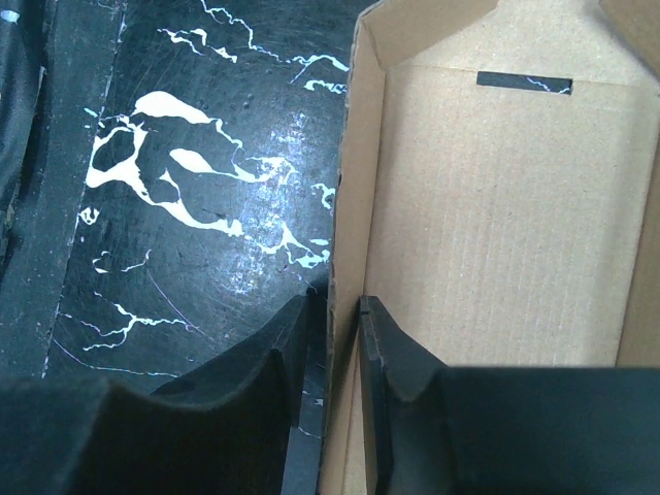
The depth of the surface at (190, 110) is 15.3 centimeters.
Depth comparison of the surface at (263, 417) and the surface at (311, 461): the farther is the surface at (311, 461).
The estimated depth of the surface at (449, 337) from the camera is 15.2 centimeters.
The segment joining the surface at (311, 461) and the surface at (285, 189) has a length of 10.1 centimeters.
